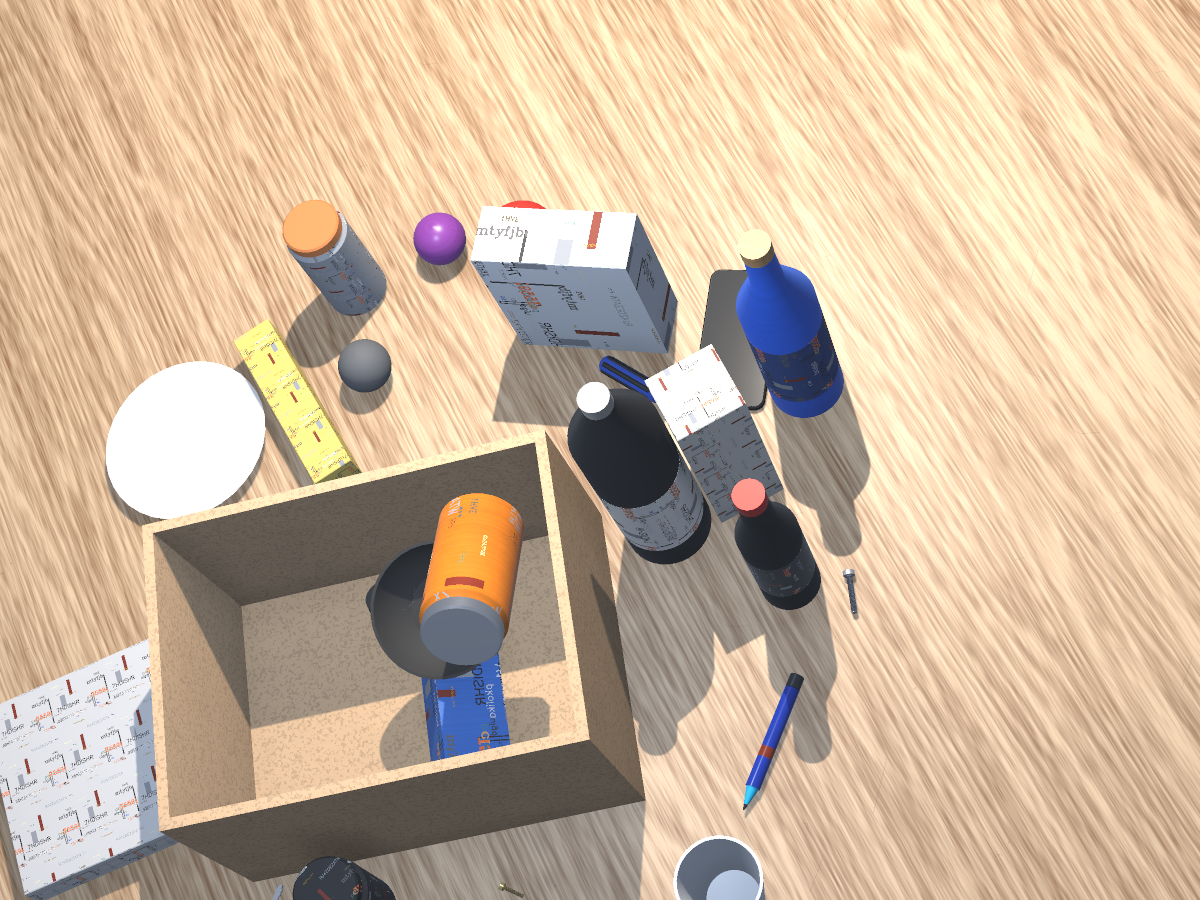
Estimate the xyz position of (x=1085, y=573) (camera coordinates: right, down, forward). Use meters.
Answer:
(0.459, 0.117, 2.044)

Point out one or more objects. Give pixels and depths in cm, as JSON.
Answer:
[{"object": "bolt", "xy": [852, 599], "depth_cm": 208.1}, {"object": "bottle", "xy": [774, 548], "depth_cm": 196.5}]

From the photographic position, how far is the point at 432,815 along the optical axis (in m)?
2.006

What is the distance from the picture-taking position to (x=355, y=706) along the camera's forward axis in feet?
7.116

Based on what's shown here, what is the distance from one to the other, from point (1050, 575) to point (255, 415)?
2.799ft

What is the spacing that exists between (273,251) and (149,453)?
0.266 m

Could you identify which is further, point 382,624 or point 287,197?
point 287,197

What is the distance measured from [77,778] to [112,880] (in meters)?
0.108

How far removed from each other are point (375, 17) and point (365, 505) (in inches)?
27.86

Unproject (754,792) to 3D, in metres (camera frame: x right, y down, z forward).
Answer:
(0.145, 0.321, 2.029)

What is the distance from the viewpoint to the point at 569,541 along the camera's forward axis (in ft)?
6.514

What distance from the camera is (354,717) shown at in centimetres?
216.5

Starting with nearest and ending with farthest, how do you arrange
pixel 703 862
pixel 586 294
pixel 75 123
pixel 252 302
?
pixel 703 862 → pixel 586 294 → pixel 252 302 → pixel 75 123

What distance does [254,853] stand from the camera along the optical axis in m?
2.036

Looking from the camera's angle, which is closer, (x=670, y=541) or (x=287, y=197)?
(x=670, y=541)

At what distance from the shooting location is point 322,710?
85.67 inches

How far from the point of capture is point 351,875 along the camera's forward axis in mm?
1988

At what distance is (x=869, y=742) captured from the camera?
203.1 cm
